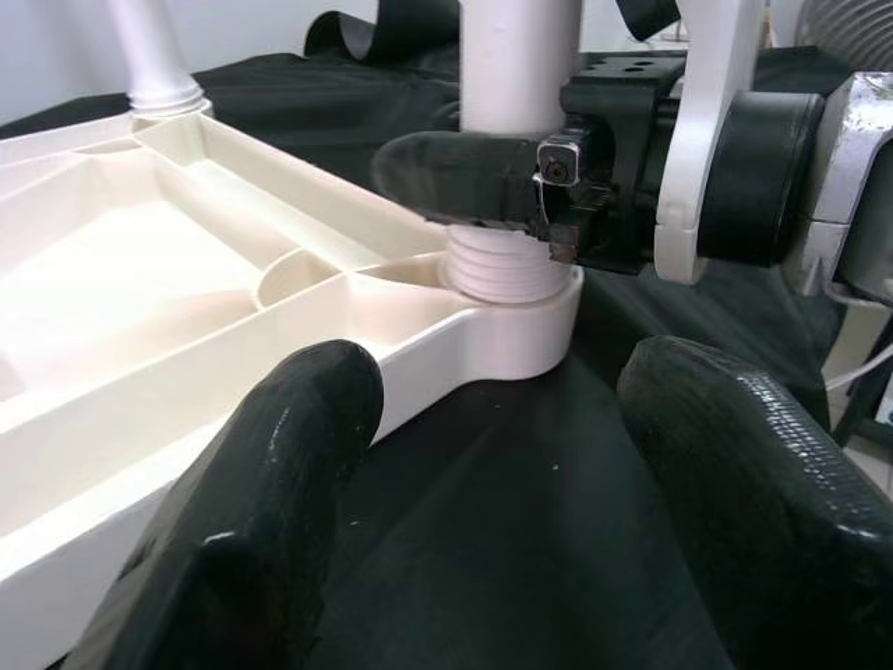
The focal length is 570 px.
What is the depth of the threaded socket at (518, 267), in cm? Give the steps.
Actual span ~ 4.7 cm
Edges: (445, 261), (573, 273)
Span in the image = sqrt((573 - 445)**2 + (273 - 261)**2) = 129 px
Distance from the camera = focal length * actual span / span in the image = 570 * 4.7 / 129 = 20.8 cm
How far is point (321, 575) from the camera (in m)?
0.076
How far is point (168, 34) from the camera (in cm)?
37.2
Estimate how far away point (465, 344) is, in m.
0.208
